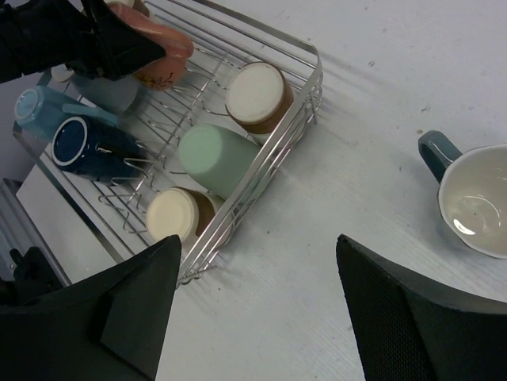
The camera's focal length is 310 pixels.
> When shrinking the frame from the right edge only, which survives the crop longest, the grey-teal mug near (x=475, y=198) or the light blue mug near (x=40, y=107)?
the light blue mug
> Calling sorted(objects, key=lambda o: o.y) on pixel coordinates with y pointing down, which is last, the grey-teal mug near (x=475, y=198) or the light blue mug near (x=40, y=107)?
the grey-teal mug
> Suppose you tipped the photo onto its side so its top edge faced right. Which of the grey-teal mug near (x=475, y=198) or the light blue mug near (x=40, y=107) would sit nearer the right edge?
the light blue mug
